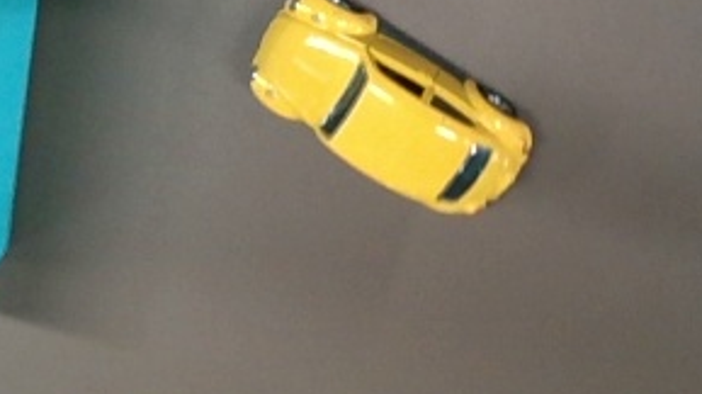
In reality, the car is 4.9 centimetres wide.
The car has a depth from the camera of 32.7 centimetres.
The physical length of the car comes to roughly 10.4 centimetres.
